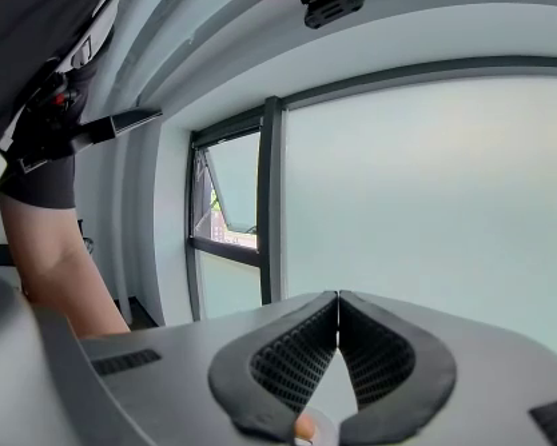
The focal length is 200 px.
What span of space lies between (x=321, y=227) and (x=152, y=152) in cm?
140.9

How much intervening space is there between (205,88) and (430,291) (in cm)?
145.2

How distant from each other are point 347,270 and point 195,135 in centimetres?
149.8

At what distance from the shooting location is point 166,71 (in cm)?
107.3

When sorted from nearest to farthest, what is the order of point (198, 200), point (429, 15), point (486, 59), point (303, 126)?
point (429, 15) < point (486, 59) < point (303, 126) < point (198, 200)

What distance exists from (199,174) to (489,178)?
181.0 cm

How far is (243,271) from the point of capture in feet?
4.375

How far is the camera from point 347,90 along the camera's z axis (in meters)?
0.744

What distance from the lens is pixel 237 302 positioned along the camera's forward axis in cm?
143.6

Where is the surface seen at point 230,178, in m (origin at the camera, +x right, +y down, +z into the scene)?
(-0.368, -0.326, 1.533)

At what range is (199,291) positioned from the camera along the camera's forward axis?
1.748m

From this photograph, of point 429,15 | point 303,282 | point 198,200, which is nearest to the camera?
point 429,15

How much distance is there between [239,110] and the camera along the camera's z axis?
3.793 feet

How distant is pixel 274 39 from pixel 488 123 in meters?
0.921

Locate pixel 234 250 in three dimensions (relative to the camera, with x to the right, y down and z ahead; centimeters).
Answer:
(-26.3, 16.3, 125.1)

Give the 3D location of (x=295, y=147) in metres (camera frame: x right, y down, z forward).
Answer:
(0.078, -0.387, 0.999)

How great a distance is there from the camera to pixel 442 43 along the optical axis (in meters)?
0.361

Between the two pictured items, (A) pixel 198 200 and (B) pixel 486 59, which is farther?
(A) pixel 198 200

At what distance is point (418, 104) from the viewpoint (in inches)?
23.12

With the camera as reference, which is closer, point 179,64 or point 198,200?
point 179,64

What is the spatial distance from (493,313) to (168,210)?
1988mm

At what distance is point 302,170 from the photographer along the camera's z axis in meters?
0.983

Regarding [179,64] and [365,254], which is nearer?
[365,254]
